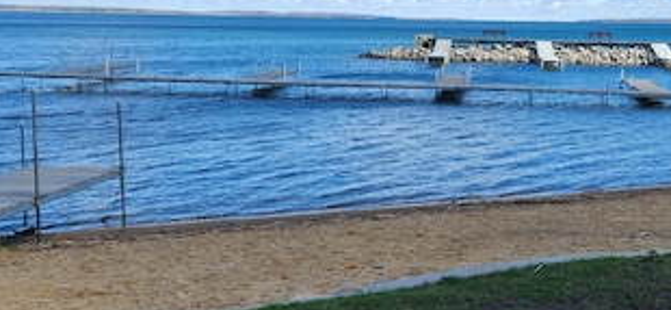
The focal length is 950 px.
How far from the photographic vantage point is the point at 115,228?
40.8 feet

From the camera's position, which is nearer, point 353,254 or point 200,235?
point 353,254

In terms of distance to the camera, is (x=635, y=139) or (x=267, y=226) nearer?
(x=267, y=226)

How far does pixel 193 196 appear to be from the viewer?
1670 cm

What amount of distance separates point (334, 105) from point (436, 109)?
13.4 feet

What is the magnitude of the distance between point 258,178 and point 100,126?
1184 cm

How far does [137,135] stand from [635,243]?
59.6 ft

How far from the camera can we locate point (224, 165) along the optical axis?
800 inches

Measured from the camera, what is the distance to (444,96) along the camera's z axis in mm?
38256

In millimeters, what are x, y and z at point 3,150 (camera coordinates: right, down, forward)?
(-8000, -129, 23820)

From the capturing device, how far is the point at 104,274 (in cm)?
942

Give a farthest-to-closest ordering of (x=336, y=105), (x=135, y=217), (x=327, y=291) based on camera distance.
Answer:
(x=336, y=105) > (x=135, y=217) > (x=327, y=291)

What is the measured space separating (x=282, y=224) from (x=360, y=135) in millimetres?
13518

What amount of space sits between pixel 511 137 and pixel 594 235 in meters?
14.8

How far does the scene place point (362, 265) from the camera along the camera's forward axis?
9405mm

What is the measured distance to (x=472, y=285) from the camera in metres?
6.57

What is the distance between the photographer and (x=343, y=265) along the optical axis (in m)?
9.44

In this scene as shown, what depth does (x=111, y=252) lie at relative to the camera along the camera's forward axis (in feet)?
35.4

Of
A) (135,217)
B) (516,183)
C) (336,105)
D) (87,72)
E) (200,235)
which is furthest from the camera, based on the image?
(87,72)

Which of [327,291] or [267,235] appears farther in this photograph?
[267,235]

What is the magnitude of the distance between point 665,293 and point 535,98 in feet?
114

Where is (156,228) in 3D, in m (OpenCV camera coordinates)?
(-2.27, 0.93, 12.53)

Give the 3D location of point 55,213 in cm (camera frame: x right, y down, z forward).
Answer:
(-419, 86, 1478)
